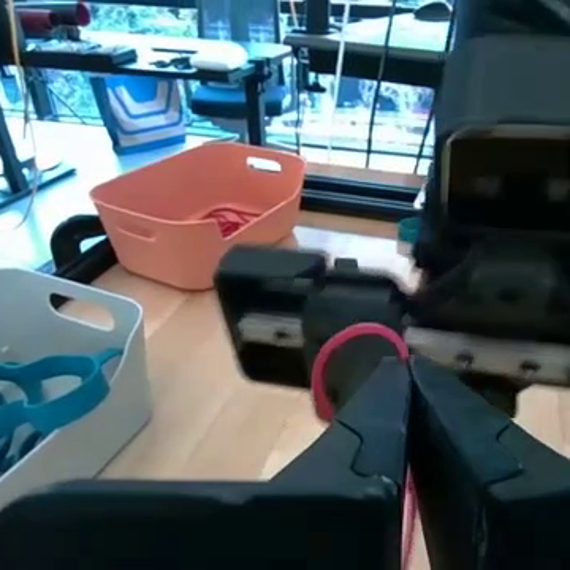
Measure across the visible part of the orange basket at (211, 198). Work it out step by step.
Real span: about 20.8 cm
Opposite edges: (116, 250), (303, 178)
Apparent span = sqrt((303 - 116)^2 + (250 - 178)^2) = 200 px
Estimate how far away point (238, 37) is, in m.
3.07
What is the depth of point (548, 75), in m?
0.13
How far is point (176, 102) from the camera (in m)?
3.26
